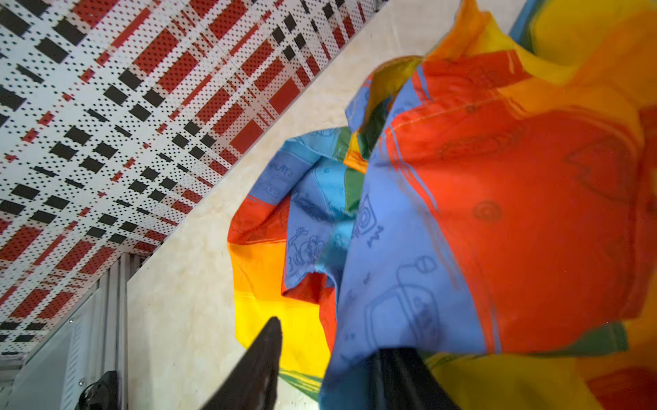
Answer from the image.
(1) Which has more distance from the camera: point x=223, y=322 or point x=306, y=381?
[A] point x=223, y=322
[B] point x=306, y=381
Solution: [A] point x=223, y=322
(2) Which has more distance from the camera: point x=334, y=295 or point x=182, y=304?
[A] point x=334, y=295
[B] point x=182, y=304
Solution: [B] point x=182, y=304
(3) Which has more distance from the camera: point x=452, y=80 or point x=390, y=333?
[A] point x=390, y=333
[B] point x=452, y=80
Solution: [B] point x=452, y=80
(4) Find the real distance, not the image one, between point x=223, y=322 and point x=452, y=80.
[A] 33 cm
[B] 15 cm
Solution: [A] 33 cm
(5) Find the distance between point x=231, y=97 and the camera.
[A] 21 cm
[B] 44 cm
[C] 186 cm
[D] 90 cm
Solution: [B] 44 cm
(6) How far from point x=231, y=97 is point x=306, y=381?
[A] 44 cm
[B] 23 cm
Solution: [A] 44 cm
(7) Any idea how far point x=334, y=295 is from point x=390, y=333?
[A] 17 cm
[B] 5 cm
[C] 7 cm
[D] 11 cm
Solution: [D] 11 cm
